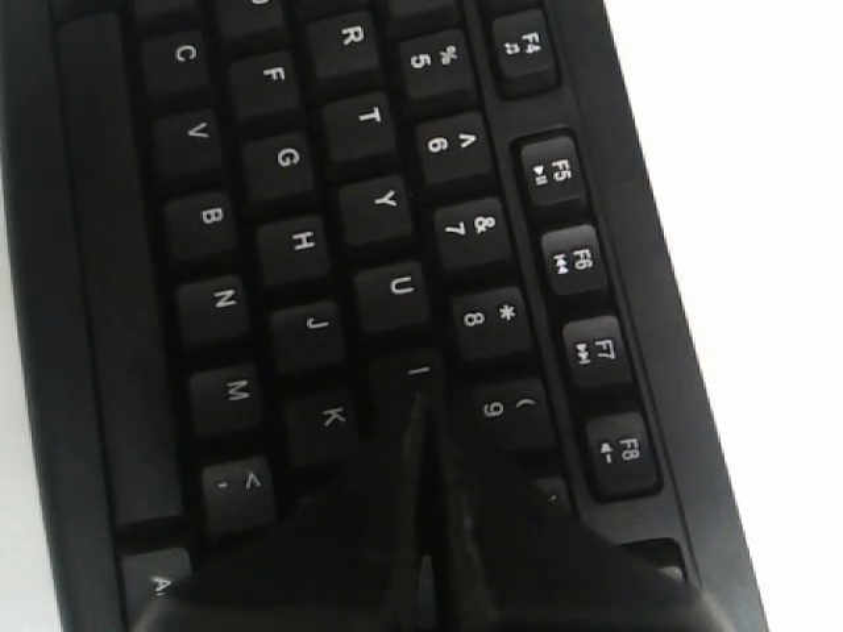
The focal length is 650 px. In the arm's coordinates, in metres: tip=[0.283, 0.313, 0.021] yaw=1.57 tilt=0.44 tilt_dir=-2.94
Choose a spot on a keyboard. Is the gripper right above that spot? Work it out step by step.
Keyboard: pixel (326, 207)
Where the gripper would land: (432, 460)
Error right in the picture ~ -0.024 m
Error up in the picture ~ 0.053 m
Picture right, in the arm's axes = (cos(yaw), sin(yaw)) = (cos(1.57), sin(1.57)) = (0.001, 1.000)
Picture up, in the arm's axes = (-sin(yaw), cos(yaw)) = (-1.000, 0.001)
Move = error right * picture right + error up * picture up = -0.024 * (0.001, 1.000) + 0.053 * (-1.000, 0.001) = (-0.053, -0.024) m
New position = tip + move = (0.283, 0.313) + (-0.053, -0.024) = (0.230, 0.289) m
Distance to move = sqrt((-0.053)**2 + (-0.024)**2) = 0.058 m
Lined up (within 0.02 m)? 0.058 >= 0.02, so no
